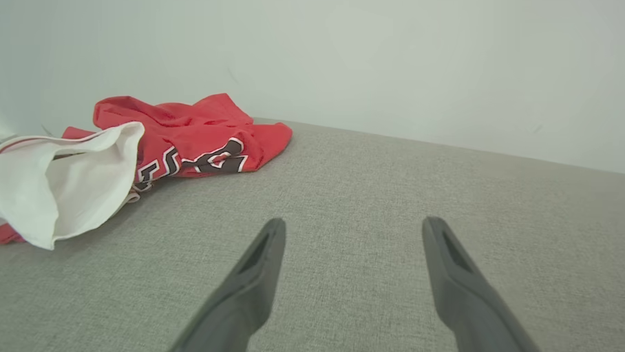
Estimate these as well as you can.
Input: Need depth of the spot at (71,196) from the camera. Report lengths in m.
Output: about 0.257 meters
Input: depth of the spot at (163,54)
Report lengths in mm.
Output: about 680 millimeters
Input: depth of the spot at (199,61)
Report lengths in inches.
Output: about 26.3 inches
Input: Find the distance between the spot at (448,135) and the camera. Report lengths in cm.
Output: about 61.3 centimeters
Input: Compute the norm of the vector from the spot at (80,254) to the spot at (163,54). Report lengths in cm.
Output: about 52.6 centimeters
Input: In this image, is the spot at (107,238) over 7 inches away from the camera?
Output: yes
